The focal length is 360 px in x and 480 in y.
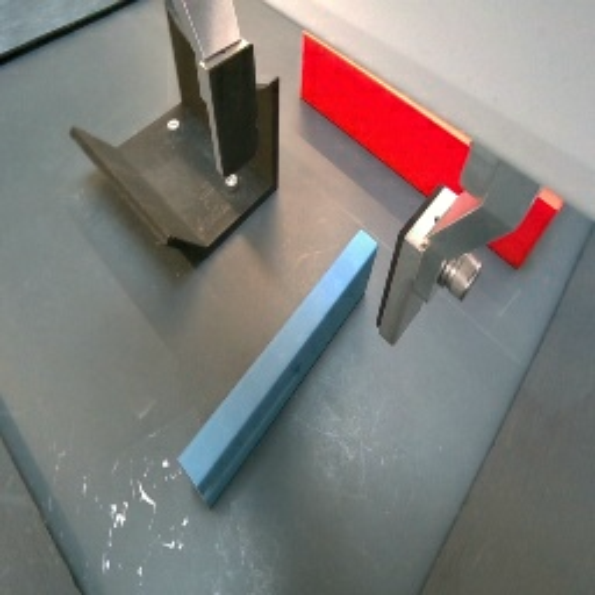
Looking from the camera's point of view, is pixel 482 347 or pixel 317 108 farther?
pixel 317 108

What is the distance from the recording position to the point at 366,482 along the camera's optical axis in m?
0.207

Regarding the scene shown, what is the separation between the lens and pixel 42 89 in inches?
13.80

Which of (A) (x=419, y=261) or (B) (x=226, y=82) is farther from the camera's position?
(B) (x=226, y=82)

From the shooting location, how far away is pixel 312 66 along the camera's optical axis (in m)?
0.330

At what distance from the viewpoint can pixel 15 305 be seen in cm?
24.7

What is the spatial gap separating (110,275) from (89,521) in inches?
4.93

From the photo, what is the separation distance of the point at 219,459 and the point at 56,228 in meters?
0.205

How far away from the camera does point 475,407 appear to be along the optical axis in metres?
0.229

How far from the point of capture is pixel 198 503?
0.199m

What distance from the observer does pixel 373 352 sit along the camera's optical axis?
0.243 meters

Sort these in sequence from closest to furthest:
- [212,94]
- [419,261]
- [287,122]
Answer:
1. [419,261]
2. [212,94]
3. [287,122]

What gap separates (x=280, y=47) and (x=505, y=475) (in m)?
0.369

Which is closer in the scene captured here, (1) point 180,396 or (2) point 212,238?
(1) point 180,396

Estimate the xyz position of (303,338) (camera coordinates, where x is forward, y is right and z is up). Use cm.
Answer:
(20.0, 0.7, -1.7)

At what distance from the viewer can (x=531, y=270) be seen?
0.913 ft

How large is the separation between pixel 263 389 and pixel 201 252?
0.119m

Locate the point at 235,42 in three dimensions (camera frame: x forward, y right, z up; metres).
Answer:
(0.155, -0.023, 0.082)

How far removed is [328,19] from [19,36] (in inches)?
17.02

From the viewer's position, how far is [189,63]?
0.299 meters

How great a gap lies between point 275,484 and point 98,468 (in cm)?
10.1

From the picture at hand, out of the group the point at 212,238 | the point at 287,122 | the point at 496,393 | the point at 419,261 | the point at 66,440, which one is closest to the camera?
the point at 419,261

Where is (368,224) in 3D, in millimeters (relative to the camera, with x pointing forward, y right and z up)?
(292, 63, 44)
